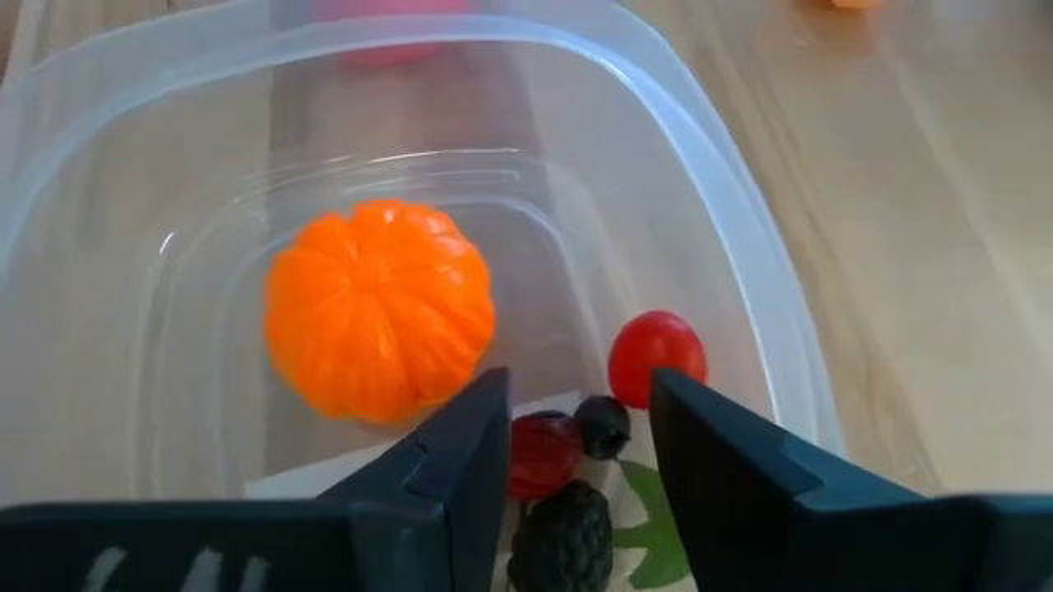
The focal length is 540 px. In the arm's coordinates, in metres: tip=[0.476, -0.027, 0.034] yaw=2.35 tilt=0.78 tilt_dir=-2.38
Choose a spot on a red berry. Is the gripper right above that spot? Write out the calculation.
Red berry: pixel (535, 453)
Where the gripper would land: (577, 416)
Error right in the image ~ -0.011 m
Error up in the image ~ -0.009 m
Image right, in the arm's axes = (cos(yaw), sin(yaw)) = (cos(2.35), sin(2.35)) = (-0.703, 0.711)
Image up, in the arm's axes = (-sin(yaw), cos(yaw)) = (-0.711, -0.703)
Move = error right * image right + error up * image up = -0.011 * (-0.703, 0.711) + (-0.009) * (-0.711, -0.703) = (0.014, -0.001) m
Goal = tip + move = (0.476, -0.027) + (0.014, -0.001) = (0.490, -0.028) m
Distance to move = sqrt(0.014**2 + (-0.001)**2) = 0.014 m
Lined up (within 0.02 m)? 0.014 < 0.02, so yes
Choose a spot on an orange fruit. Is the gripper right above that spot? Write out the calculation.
Orange fruit: pixel (379, 308)
Where the gripper would land: (577, 416)
Error right in the image ~ -0.044 m
Error up in the image ~ 0.017 m
Image right, in the arm's axes = (cos(yaw), sin(yaw)) = (cos(2.35), sin(2.35)) = (-0.703, 0.711)
Image up, in the arm's axes = (-sin(yaw), cos(yaw)) = (-0.711, -0.703)
Move = error right * image right + error up * image up = -0.044 * (-0.703, 0.711) + 0.017 * (-0.711, -0.703) = (0.019, -0.043) m
Goal = tip + move = (0.476, -0.027) + (0.019, -0.043) = (0.495, -0.070) m
Distance to move = sqrt(0.019**2 + (-0.043)**2) = 0.047 m
Lined up (within 0.02 m)? 0.047 >= 0.02, so no
